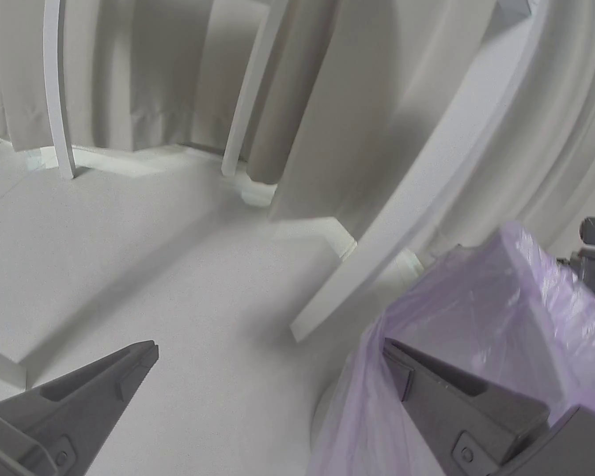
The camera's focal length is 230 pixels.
(1) Need to know the nearer one: the surface at <79, 107> or the surface at <81, 159>. Tell me briefly.
Solution: That's the surface at <79, 107>.
(2) The surface at <115, 126> is it farther from camera than the surface at <111, 327>?
Solution: Yep
(3) Quick check: how far is the surface at <166, 160> from the surface at <79, 107>? Tell me briefly.
Solution: roughly 22.2cm
(4) Give an estimate of the distance between the surface at <115, 126> and the surface at <113, 222>. Tell me briefly.
Solution: ~20.9cm
(5) The surface at <111, 327> to the surface at <81, 159>, how far? Tell me briefly.
Solution: roughly 39.3cm
(6) At what distance from the camera does the surface at <166, 160> appear? Tell me briefly.
Solution: Looks like 45.1cm.
